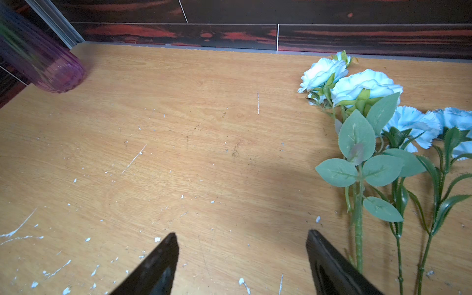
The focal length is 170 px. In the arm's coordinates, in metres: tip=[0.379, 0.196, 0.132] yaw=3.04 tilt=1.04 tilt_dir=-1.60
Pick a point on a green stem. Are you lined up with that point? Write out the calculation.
Green stem: pixel (426, 250)
Where the gripper would land, going straight down: (252, 250)
Gap right in the picture ≈ 0.187 m
Gap up in the picture ≈ 0.000 m
Picture right, in the arm's axes = (cos(yaw), sin(yaw)) = (cos(3.04), sin(3.04)) = (-0.995, 0.101)
Picture up, in the arm's axes = (-sin(yaw), cos(yaw)) = (-0.101, -0.995)
Move = gap right × picture right + gap up × picture up = 0.187 × (-0.995, 0.101) + 0.000 × (-0.101, -0.995) = (-0.186, 0.019) m
New position = tip + move = (0.379, 0.196) + (-0.186, 0.019) = (0.193, 0.215) m
Distance to move = √((-0.186)² + 0.019²) = 0.187 m
Lined up (within 0.02 m)? 0.187 ≥ 0.02, so no
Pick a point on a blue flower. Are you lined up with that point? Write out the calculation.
Blue flower: pixel (372, 80)
Where the gripper would land, going straight down: (252, 250)
Gap right in the picture ≈ 0.171 m
Gap up in the picture ≈ 0.179 m
Picture right, in the arm's axes = (cos(yaw), sin(yaw)) = (cos(3.04), sin(3.04)) = (-0.995, 0.101)
Picture up, in the arm's axes = (-sin(yaw), cos(yaw)) = (-0.101, -0.995)
Move = gap right × picture right + gap up × picture up = 0.171 × (-0.995, 0.101) + 0.179 × (-0.101, -0.995) = (-0.188, -0.161) m
New position = tip + move = (0.379, 0.196) + (-0.188, -0.161) = (0.191, 0.035) m
Distance to move = √((-0.188)² + (-0.161)²) = 0.248 m
Lined up (within 0.02 m)? 0.248 ≥ 0.02, so no
